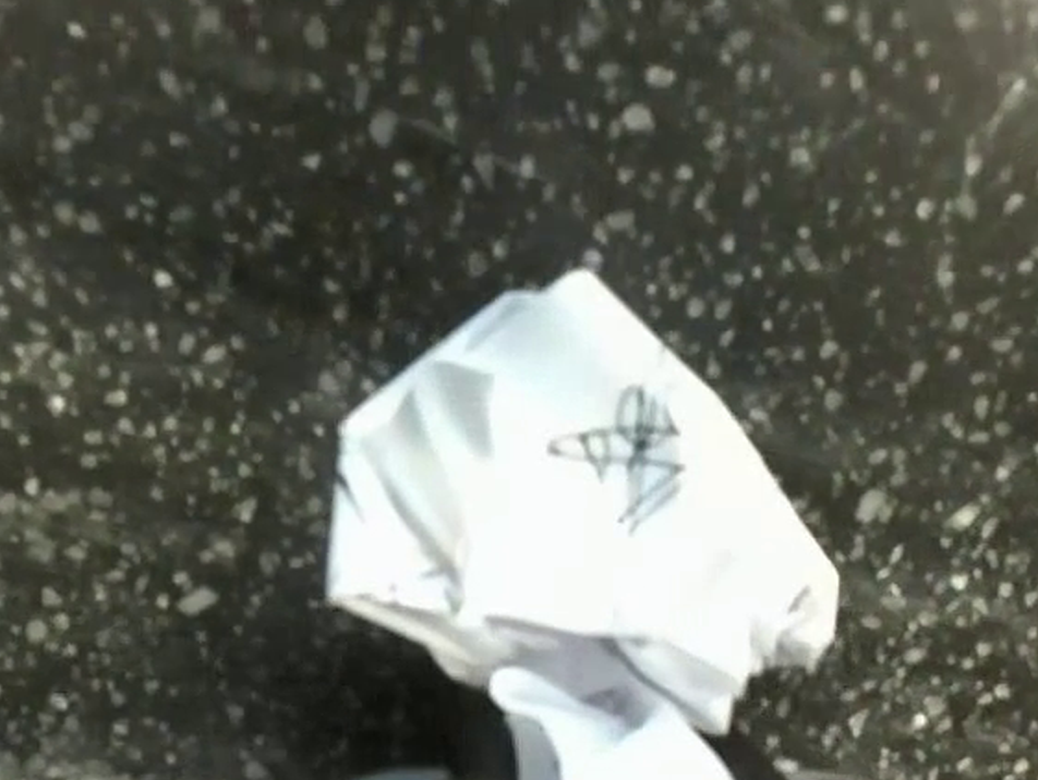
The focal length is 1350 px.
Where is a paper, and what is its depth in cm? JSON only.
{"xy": [577, 546], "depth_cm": 14.7}
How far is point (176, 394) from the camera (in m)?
0.161
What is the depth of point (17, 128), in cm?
14.7
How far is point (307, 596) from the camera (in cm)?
17.4
